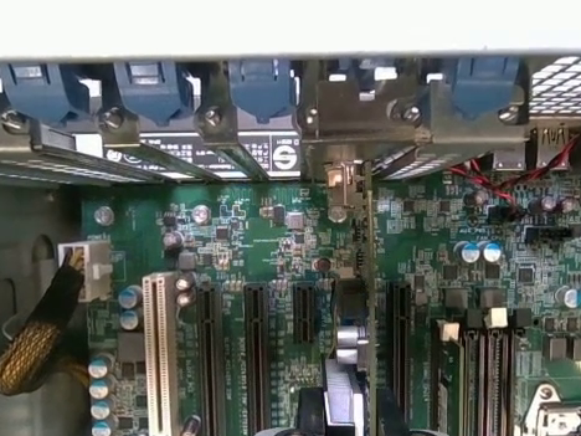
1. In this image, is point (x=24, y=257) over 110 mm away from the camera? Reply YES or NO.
YES
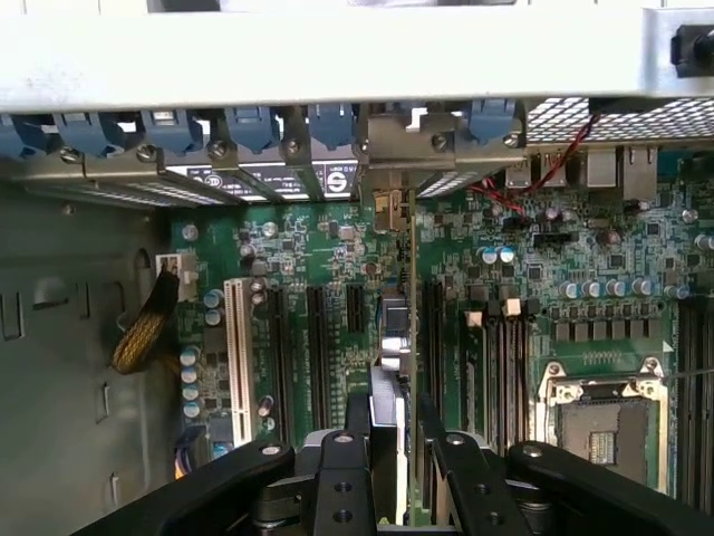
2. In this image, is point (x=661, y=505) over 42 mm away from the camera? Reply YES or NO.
YES
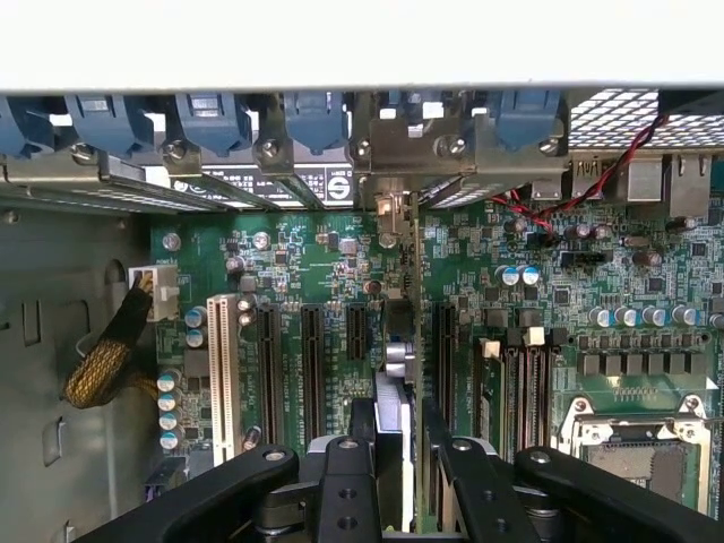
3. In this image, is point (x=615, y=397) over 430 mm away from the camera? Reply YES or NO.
NO
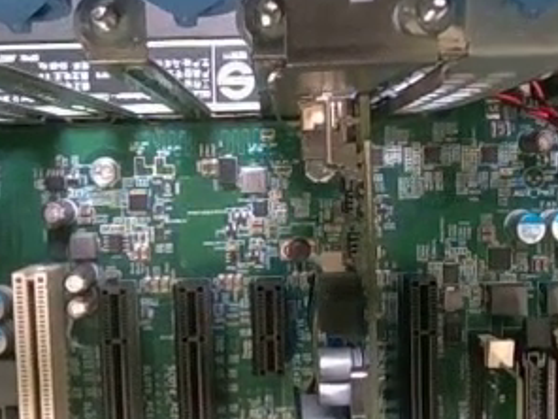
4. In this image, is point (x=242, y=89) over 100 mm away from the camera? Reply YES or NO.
YES
